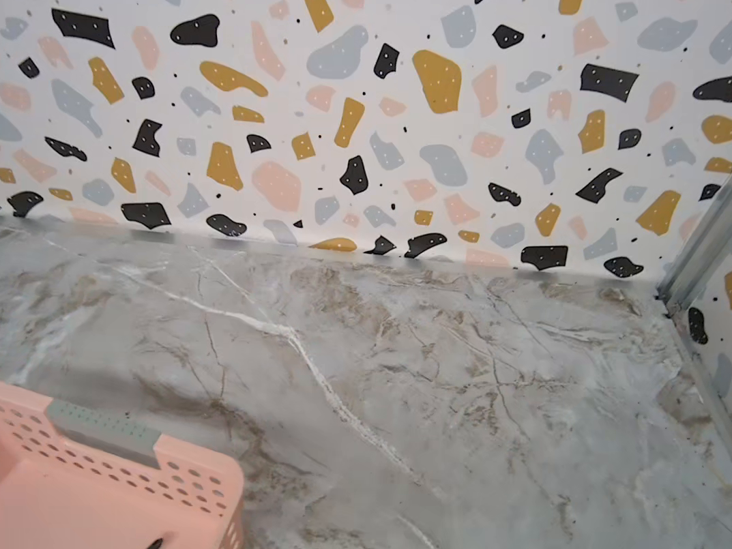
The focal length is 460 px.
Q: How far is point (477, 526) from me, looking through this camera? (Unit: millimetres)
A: 331 millimetres
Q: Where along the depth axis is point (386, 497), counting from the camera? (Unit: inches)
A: 13.5 inches
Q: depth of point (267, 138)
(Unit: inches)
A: 20.0 inches
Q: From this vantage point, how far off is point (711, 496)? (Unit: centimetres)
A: 35.9 centimetres
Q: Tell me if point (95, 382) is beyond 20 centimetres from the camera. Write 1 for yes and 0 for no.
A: 1
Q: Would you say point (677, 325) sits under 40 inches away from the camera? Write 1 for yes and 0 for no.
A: 1
